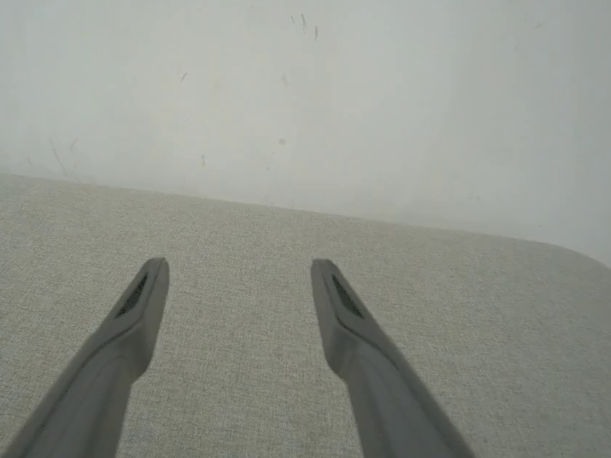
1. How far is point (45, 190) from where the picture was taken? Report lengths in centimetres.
about 40.5 centimetres
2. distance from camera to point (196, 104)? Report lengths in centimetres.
about 51.8 centimetres
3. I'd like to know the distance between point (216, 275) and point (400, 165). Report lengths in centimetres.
about 37.1 centimetres
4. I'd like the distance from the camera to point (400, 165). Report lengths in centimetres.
about 58.2 centimetres
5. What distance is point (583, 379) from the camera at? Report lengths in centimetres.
about 31.2 centimetres
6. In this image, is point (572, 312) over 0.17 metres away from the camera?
yes
